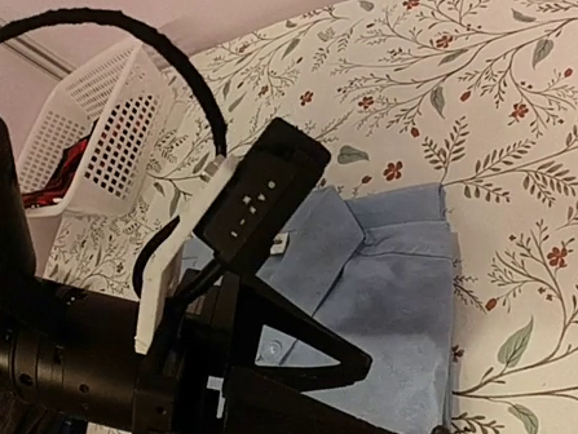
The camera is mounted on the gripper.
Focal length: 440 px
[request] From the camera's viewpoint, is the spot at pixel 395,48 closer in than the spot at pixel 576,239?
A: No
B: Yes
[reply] A
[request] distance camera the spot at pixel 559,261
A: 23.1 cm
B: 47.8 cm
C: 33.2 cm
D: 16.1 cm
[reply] A
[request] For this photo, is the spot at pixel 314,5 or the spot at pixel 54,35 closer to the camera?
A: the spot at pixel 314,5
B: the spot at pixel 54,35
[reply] A
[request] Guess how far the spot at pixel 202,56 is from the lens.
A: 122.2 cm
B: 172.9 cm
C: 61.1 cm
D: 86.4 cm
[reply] C
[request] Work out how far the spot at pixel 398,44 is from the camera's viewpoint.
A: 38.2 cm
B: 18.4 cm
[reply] A
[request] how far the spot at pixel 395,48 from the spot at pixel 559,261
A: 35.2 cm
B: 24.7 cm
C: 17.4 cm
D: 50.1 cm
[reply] B
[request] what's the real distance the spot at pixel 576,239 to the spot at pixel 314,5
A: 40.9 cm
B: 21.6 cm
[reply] A
